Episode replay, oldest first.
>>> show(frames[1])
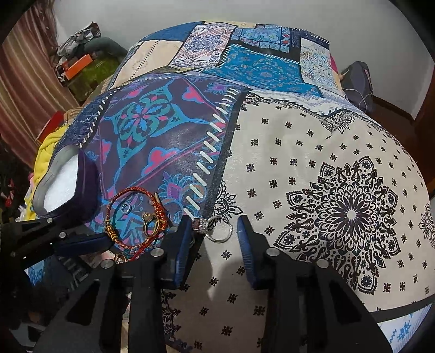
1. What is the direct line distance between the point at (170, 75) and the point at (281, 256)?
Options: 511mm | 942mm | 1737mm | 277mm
277mm
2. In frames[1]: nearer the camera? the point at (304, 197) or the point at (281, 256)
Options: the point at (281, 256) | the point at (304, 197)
the point at (281, 256)
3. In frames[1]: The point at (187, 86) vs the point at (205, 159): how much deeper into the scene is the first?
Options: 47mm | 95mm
47mm
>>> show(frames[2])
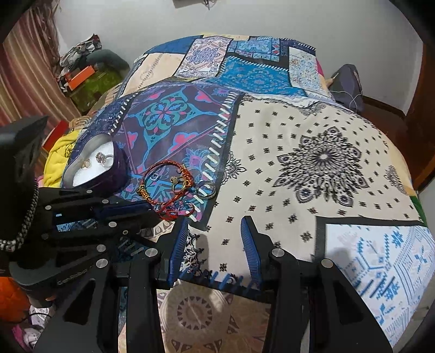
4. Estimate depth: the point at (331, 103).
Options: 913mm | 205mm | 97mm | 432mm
205mm
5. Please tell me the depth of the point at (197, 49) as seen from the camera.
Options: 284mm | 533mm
533mm
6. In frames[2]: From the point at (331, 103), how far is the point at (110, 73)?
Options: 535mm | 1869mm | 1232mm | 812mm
1869mm
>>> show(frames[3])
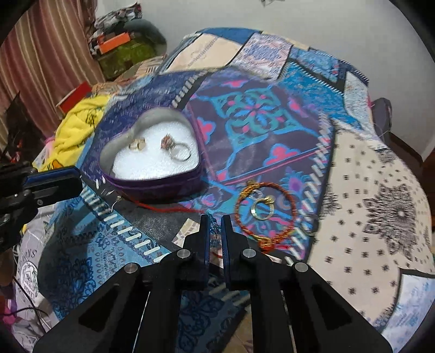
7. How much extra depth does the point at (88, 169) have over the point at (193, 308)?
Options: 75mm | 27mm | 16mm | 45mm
75mm
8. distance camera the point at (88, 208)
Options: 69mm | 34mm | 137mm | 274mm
137mm
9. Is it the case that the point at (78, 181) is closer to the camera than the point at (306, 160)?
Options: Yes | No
Yes
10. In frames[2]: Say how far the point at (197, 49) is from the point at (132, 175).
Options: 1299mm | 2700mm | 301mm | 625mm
625mm
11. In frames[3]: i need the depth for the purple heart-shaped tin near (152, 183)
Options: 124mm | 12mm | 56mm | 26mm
124mm
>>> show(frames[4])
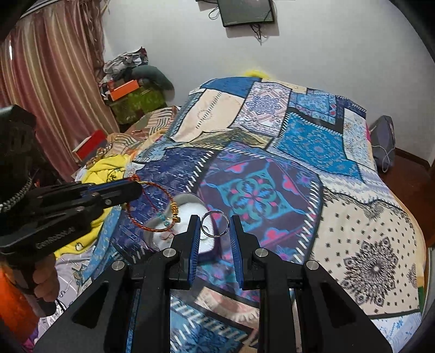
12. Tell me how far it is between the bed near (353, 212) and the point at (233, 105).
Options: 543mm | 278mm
543mm
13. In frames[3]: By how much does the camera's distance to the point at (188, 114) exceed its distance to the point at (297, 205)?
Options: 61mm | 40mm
61mm
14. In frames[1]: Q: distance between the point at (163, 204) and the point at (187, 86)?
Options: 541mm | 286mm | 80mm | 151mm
151mm
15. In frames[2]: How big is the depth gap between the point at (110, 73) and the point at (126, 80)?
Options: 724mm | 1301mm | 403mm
724mm
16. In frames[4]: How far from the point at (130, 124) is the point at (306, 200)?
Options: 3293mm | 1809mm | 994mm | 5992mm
1809mm
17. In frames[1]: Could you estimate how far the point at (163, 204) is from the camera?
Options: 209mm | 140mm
140mm
